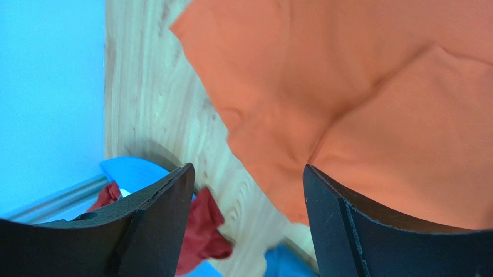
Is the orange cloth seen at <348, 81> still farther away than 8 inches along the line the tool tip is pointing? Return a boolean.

false

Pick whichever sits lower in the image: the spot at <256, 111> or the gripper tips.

the gripper tips

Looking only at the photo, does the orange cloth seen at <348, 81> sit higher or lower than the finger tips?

higher

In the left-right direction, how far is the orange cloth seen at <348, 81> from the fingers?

right by 3.6 inches

